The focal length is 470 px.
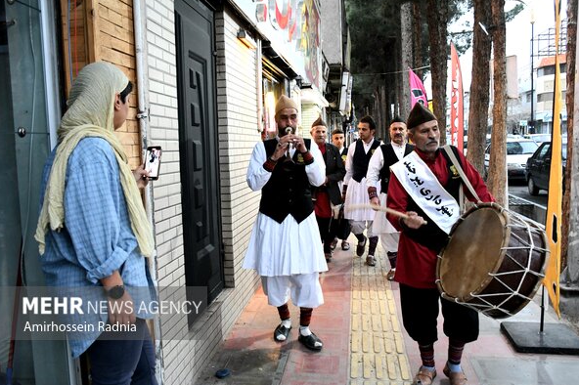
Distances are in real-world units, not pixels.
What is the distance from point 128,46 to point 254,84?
314 cm

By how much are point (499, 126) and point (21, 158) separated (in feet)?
33.8

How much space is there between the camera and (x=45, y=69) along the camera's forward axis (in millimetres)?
2293

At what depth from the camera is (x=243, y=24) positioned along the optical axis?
521cm

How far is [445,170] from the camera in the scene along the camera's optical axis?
3382mm

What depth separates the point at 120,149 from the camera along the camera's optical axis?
6.51ft

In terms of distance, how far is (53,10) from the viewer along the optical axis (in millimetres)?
2325

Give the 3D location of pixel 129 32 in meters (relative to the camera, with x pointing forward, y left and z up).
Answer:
(2.74, 0.93, 0.93)

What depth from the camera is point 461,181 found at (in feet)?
11.0

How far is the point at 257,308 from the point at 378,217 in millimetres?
2033

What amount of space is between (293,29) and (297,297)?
19.4 feet

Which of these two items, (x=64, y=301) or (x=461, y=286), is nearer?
(x=64, y=301)

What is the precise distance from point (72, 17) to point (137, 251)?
1.24 meters

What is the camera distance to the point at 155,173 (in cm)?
233

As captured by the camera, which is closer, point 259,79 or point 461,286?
point 461,286

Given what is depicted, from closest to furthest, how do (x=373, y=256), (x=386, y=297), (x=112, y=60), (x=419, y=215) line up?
(x=112, y=60) → (x=419, y=215) → (x=386, y=297) → (x=373, y=256)

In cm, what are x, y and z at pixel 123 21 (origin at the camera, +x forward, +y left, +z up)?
(268, 94, 98)

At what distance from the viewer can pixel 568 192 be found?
228 inches

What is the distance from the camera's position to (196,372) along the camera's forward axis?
351 cm

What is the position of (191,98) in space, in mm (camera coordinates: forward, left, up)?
(3790, 794, 762)

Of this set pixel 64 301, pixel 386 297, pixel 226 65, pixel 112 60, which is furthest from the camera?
pixel 386 297

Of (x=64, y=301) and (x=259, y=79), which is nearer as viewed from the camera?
(x=64, y=301)

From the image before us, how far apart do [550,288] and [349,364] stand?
2.15 metres
